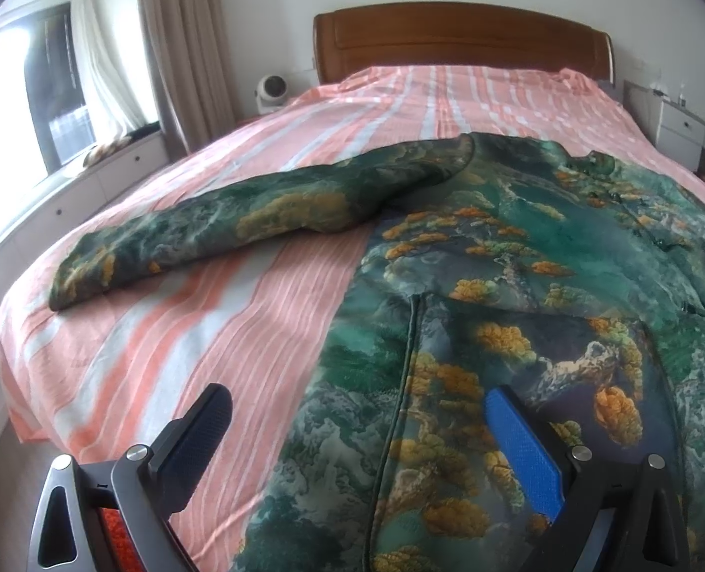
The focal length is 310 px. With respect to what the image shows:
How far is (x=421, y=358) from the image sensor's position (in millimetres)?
128

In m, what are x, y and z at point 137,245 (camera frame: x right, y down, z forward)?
(-0.198, -0.040, 0.234)

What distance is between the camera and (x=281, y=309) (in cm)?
19.8

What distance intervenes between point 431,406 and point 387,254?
108mm

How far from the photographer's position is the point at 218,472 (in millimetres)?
117

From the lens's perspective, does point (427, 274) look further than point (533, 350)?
Yes

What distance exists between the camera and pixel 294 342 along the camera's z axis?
0.570 ft

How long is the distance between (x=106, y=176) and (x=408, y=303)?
1.88 m

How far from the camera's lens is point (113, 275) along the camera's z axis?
219 millimetres

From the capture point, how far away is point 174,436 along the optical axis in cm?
7.0

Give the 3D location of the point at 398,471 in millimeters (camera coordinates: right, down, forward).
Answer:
(16, 65, 93)

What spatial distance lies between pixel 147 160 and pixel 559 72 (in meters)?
2.49

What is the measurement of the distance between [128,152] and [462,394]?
2047 millimetres

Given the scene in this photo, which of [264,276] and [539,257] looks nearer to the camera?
[539,257]

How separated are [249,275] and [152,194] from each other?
1.156 feet

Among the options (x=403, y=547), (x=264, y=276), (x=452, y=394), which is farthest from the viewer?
(x=264, y=276)

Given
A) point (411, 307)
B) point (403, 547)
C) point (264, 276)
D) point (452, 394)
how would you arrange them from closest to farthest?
1. point (403, 547)
2. point (452, 394)
3. point (411, 307)
4. point (264, 276)

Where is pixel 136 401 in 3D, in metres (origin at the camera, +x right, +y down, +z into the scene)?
(-0.137, 0.071, 0.151)

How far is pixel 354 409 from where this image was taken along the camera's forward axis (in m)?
0.12

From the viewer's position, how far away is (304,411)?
11.9cm

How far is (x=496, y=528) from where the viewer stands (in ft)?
0.23

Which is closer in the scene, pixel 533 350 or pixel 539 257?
pixel 533 350

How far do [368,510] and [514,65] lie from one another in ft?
6.45
